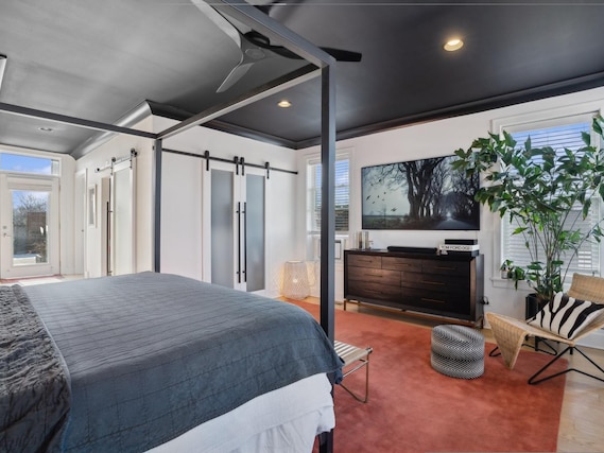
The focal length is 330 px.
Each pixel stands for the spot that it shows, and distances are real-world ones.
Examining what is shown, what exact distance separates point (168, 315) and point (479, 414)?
6.50 feet

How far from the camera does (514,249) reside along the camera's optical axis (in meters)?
3.61

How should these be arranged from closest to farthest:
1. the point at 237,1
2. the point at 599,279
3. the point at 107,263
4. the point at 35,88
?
the point at 237,1 → the point at 599,279 → the point at 35,88 → the point at 107,263

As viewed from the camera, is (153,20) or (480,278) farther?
(480,278)

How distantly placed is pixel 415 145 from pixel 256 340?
12.4 feet

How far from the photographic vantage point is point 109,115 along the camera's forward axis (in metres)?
4.36

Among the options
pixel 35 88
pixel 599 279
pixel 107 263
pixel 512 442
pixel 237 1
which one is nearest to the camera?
pixel 237 1

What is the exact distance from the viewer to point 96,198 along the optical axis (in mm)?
5782

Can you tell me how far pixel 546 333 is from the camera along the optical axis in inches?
98.6

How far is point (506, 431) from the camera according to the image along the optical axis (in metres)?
1.87

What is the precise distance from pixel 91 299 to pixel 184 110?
2944 mm

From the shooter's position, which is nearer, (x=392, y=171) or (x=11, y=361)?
(x=11, y=361)

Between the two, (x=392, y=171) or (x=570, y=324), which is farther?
(x=392, y=171)

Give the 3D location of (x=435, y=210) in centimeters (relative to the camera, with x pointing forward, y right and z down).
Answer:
(414, 173, -21)

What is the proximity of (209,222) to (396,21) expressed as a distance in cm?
324

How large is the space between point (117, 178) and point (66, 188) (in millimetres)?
3327

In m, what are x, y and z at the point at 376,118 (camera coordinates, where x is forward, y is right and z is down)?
(4.43, 1.02, -1.48)

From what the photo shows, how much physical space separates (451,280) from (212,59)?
3.26 meters

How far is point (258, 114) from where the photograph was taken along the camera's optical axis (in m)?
4.31

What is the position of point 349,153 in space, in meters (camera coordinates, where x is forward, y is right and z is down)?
(5.03, 0.75, -1.14)

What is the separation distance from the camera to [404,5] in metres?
2.07

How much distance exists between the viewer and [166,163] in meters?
4.08

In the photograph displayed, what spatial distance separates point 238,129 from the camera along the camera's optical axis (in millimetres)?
4836
